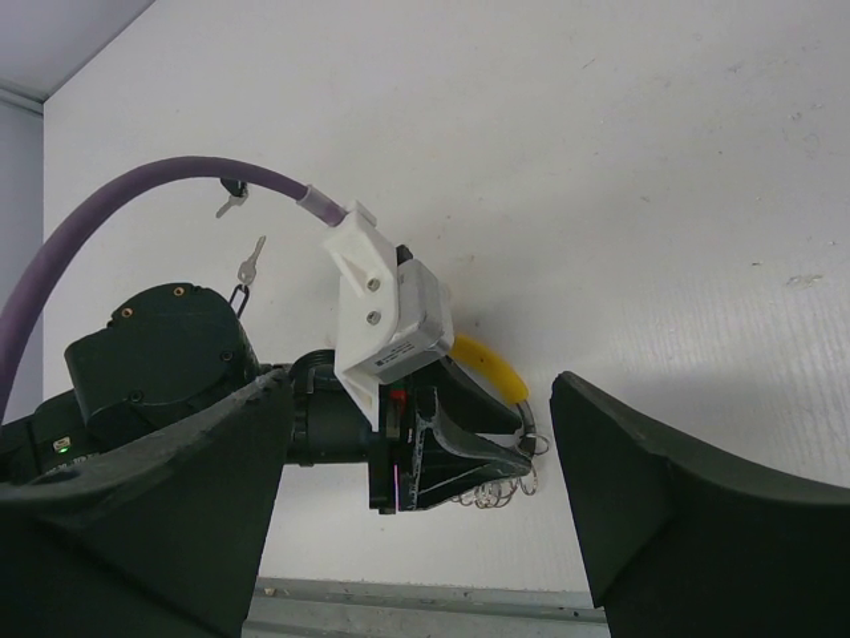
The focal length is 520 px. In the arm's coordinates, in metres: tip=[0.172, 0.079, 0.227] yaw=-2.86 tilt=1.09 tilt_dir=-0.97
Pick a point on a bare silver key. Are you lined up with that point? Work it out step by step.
Bare silver key: at (249, 266)
Where the gripper would land if lowered vertically: (597, 384)
Gap right in the picture ≈ -0.337 m
Gap up in the picture ≈ 0.115 m
Picture right, in the arm's axes = (cos(yaw), sin(yaw)) = (cos(-2.86), sin(-2.86)) = (-0.961, -0.278)
Picture up, in the arm's axes = (-sin(yaw), cos(yaw)) = (0.278, -0.961)
Move = gap right × picture right + gap up × picture up = -0.337 × (-0.961, -0.278) + 0.115 × (0.278, -0.961) = (0.356, -0.017) m
Target = tip + move = (0.172, 0.079) + (0.356, -0.017) = (0.528, 0.062) m
Length of the move = √(0.356² + (-0.017)²) = 0.356 m
Lined up (within 0.02 m)? 0.356 ≥ 0.02, so no
